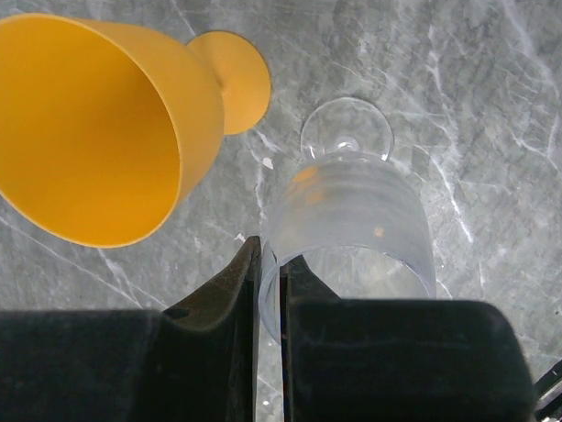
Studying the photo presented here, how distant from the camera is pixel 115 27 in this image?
0.123 meters

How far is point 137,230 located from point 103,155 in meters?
0.055

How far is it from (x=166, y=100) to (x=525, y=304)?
337mm

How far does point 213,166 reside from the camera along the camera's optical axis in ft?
0.988

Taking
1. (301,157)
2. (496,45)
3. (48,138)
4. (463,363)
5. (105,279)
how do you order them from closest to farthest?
(463,363) → (48,138) → (496,45) → (301,157) → (105,279)

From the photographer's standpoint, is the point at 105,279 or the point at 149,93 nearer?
the point at 149,93

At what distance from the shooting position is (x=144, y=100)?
8.00 inches

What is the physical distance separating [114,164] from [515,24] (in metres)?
0.252

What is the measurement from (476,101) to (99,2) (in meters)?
0.278

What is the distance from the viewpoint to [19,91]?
0.135 meters

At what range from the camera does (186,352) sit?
3.1 cm

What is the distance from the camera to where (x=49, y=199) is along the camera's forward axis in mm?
148

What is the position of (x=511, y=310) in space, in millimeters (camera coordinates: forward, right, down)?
(312, 203, 88)

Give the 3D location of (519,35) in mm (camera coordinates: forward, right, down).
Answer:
(222, 152, -112)

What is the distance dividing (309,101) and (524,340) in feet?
0.955

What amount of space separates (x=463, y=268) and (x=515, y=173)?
3.50 inches

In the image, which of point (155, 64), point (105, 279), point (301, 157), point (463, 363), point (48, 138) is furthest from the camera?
point (105, 279)

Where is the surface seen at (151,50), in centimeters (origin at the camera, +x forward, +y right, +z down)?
(12.2, -4.4, -5.5)

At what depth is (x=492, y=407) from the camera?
0.095 feet

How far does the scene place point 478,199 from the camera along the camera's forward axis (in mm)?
274

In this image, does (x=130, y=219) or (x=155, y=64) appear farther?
(x=130, y=219)

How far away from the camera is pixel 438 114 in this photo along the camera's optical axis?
252 millimetres

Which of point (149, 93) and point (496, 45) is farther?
point (496, 45)
